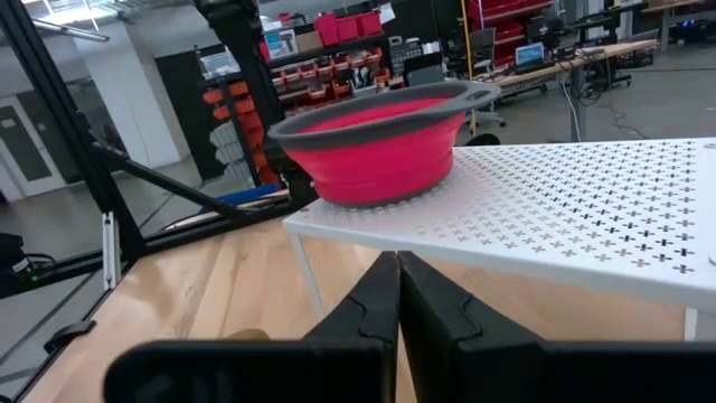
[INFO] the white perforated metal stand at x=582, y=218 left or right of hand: Right
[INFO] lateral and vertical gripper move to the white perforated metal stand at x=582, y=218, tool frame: Right by 5.1in, then down by 1.3in
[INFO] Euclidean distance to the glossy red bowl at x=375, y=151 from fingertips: 6.7in
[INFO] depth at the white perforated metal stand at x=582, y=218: 8.9in
